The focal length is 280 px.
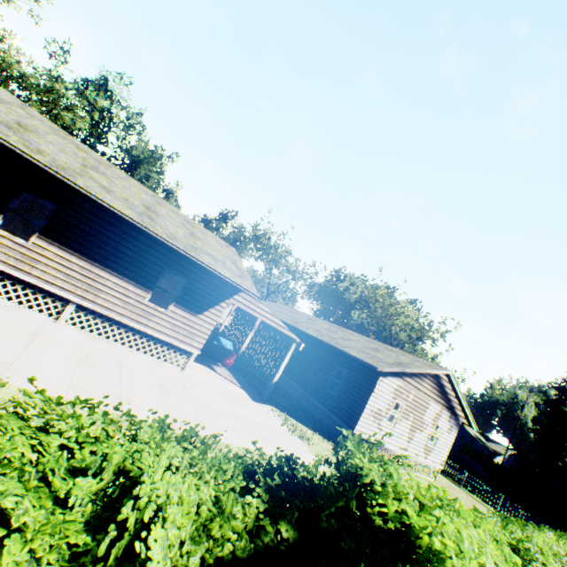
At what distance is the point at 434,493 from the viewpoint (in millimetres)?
3496

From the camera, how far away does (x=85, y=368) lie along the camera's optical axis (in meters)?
8.09

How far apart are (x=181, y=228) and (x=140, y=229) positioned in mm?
2383

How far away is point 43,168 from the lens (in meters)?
8.50

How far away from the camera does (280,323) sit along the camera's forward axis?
1465 centimetres

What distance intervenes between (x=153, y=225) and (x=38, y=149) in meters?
3.94

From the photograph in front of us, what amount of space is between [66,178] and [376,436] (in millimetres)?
17945

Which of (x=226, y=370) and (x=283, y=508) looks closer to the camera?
(x=283, y=508)

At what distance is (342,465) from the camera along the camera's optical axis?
3.11 metres

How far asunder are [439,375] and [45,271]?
68.2ft

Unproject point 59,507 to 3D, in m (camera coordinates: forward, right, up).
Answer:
(1.88, -1.48, -1.48)

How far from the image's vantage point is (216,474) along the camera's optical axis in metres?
2.99

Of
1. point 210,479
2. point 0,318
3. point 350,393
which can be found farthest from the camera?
point 350,393

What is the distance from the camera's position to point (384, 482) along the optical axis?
2.49 m

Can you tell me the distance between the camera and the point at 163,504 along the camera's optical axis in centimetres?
211

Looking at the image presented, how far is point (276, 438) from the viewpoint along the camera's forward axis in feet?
36.3

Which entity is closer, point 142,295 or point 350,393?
point 142,295

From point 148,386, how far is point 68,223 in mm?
6264

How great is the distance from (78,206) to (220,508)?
36.2ft

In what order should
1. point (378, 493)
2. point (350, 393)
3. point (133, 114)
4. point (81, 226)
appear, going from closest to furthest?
point (378, 493)
point (81, 226)
point (350, 393)
point (133, 114)

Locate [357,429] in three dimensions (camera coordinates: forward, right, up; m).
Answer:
(14.75, 3.85, -7.58)

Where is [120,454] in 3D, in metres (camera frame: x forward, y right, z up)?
(2.09, -1.20, -1.26)

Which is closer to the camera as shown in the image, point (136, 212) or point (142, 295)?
point (136, 212)
